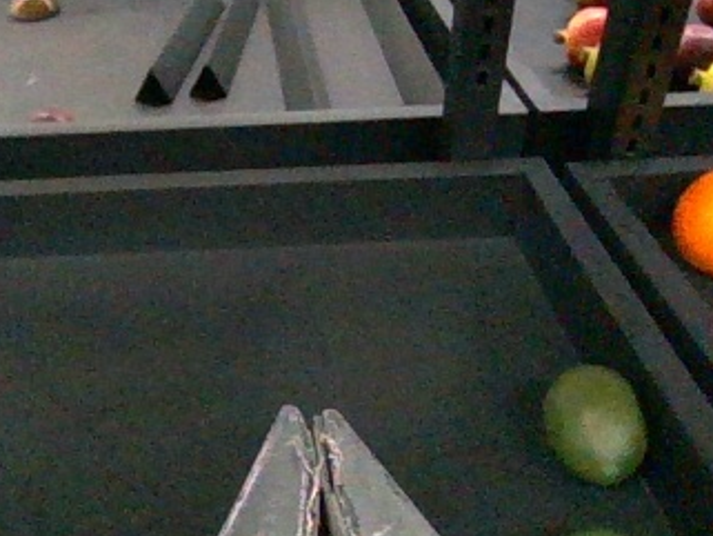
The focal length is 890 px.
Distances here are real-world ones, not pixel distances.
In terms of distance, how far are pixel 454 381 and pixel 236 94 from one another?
1.756 feet

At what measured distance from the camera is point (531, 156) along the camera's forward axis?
0.914 meters

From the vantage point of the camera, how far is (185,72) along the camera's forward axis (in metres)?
1.117

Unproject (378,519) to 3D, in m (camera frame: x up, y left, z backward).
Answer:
(-0.023, -0.002, -0.081)

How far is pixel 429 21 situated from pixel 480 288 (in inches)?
17.91

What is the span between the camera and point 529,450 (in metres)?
0.648

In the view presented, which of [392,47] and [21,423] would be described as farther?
[392,47]

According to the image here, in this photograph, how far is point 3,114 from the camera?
3.339 feet

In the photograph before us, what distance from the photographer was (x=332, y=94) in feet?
3.508

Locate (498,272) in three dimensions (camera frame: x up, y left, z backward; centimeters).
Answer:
(-0.4, -12.6, -82.8)

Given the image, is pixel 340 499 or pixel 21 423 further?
pixel 21 423

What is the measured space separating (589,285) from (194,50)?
2.208 ft

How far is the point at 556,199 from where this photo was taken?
0.804 metres

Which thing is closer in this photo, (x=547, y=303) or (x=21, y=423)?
(x=21, y=423)

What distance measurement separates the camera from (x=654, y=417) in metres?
0.613

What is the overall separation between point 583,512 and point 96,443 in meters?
0.336

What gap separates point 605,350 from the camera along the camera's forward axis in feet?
2.245
